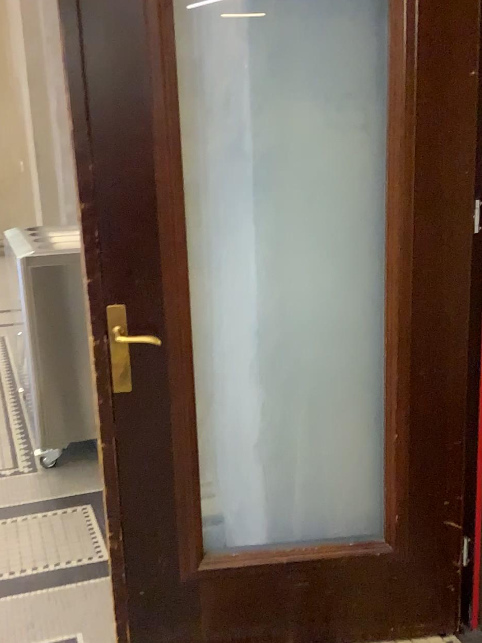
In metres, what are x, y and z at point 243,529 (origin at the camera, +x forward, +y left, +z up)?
(2.71, -0.01, -0.70)

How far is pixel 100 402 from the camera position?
85.1 inches

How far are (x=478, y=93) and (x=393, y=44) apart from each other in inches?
10.4

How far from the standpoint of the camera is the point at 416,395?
2.27 metres

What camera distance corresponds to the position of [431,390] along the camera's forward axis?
7.53 feet

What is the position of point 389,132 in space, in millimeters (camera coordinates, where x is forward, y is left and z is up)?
(2107, -379, 480)

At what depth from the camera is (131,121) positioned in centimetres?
203

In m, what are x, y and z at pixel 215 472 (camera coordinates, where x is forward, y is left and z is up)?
(2.79, 0.09, -0.52)

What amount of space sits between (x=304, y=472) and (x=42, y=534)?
4.05 feet

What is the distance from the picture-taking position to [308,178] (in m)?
2.34

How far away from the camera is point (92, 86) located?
201 cm

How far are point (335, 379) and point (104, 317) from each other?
2.50 ft

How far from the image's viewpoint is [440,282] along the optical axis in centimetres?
223

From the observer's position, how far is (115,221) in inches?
81.8

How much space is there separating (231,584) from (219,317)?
86 cm

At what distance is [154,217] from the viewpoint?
81.9 inches

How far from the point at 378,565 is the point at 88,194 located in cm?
133
